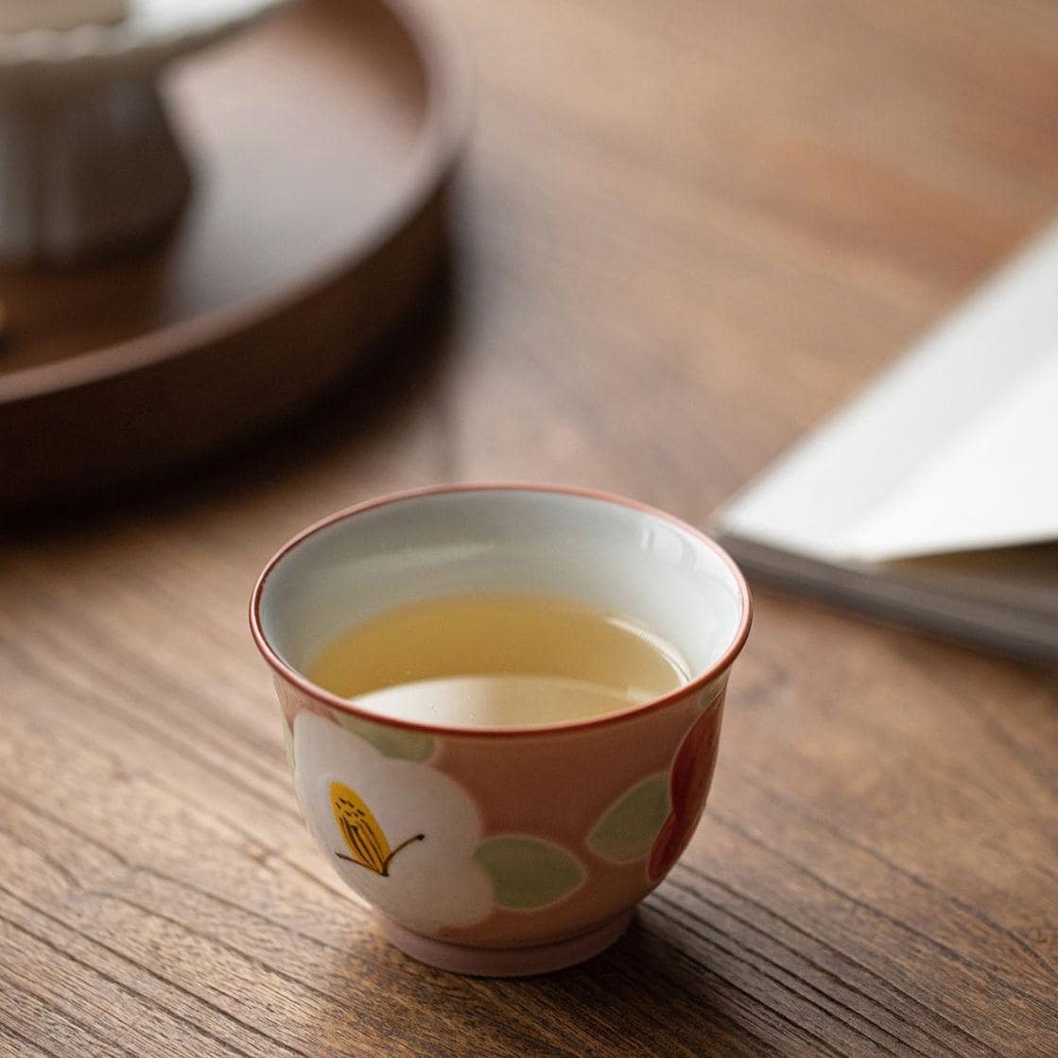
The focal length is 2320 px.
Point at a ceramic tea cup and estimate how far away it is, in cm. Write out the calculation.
Position in the image: (504, 789)
Edges: (495, 489), (512, 971)
Apparent size = sqrt((512 - 495)**2 + (971 - 489)**2) = 482 px
Real size ~ 8.3 cm
Distance from the camera = focal length * real size / apparent size = 2320 * 8.3 / 482 = 40.0 cm
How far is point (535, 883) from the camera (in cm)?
39.1
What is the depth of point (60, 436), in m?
0.554
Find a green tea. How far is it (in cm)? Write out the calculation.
Position in the image: (498, 661)
Edges: (314, 661), (683, 661)
Apparent size = 683 - 314 = 369 px
Real size ~ 6.7 cm
Distance from the camera = focal length * real size / apparent size = 2320 * 6.7 / 369 = 42.1 cm
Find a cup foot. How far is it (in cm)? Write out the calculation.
Position in the image: (505, 956)
Edges: (390, 943), (619, 936)
Apparent size = sqrt((619 - 390)**2 + (943 - 936)**2) = 229 px
Real size ~ 4.1 cm
Distance from the camera = focal length * real size / apparent size = 2320 * 4.1 / 229 = 41.5 cm
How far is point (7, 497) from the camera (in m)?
0.559
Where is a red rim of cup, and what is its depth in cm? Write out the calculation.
Position in the image: (499, 732)
Edges: (250, 618), (749, 614)
Apparent size = sqrt((749 - 250)**2 + (618 - 614)**2) = 499 px
Real size ~ 8.3 cm
Distance from the camera = focal length * real size / apparent size = 2320 * 8.3 / 499 = 38.6 cm
